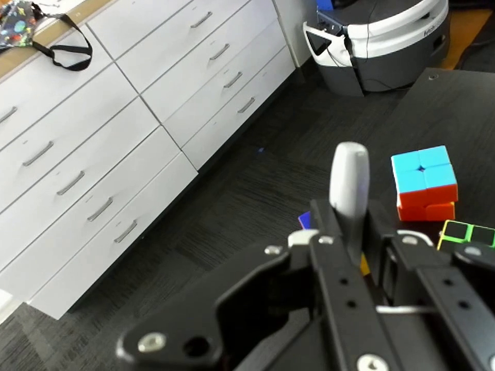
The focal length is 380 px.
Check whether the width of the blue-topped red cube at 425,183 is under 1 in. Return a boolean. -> false
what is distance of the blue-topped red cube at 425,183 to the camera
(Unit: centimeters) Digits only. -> 35.8
